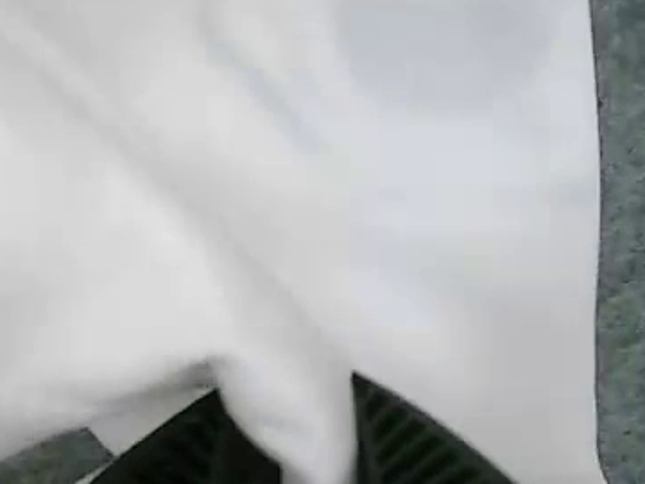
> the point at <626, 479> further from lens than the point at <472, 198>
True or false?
true
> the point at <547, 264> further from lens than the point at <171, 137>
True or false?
true
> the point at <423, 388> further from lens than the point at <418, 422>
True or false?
true
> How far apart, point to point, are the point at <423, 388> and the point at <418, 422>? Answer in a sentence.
The distance separating the point at <423, 388> and the point at <418, 422> is roughly 4.3 centimeters.
